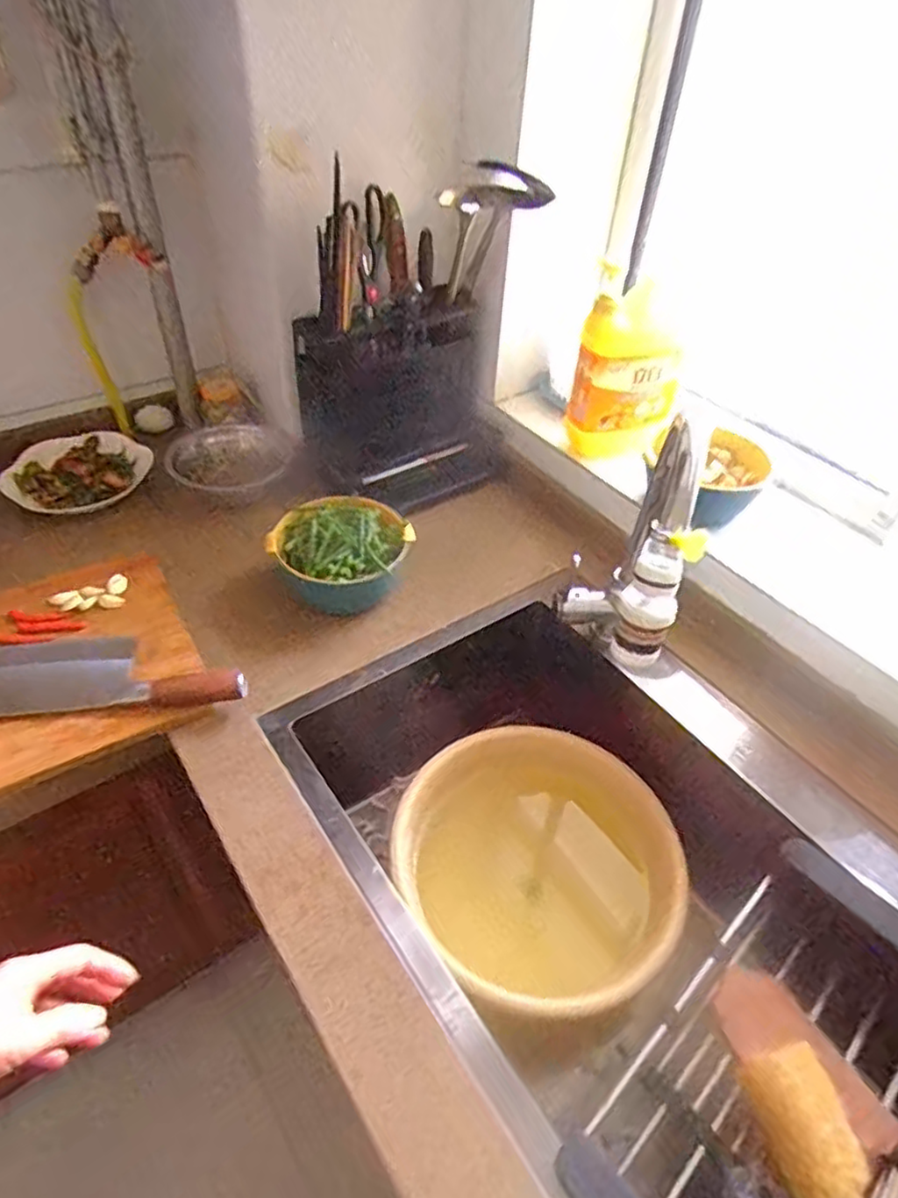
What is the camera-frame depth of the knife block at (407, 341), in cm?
90.8
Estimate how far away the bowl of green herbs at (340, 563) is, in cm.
81.0
